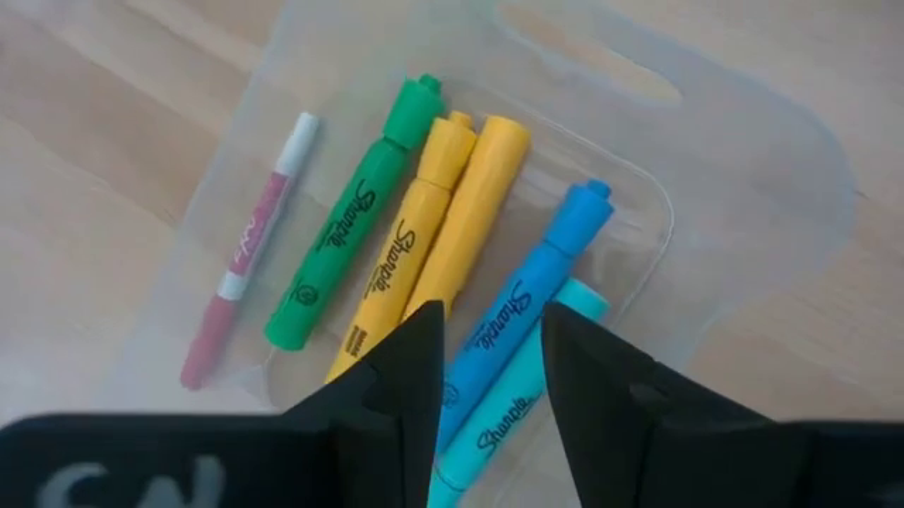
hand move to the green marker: left 52 millimeters, up 0 millimeters and forward 81 millimeters
